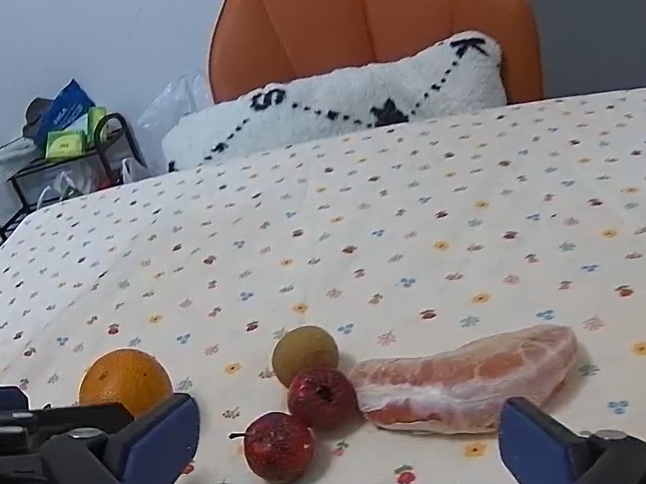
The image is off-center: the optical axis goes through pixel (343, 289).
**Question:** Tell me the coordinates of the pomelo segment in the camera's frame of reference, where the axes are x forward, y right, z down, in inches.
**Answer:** [7.8, 1.6, 1.7]

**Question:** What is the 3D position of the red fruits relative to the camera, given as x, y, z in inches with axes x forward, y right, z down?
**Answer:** [7.8, -0.9, 2.5]

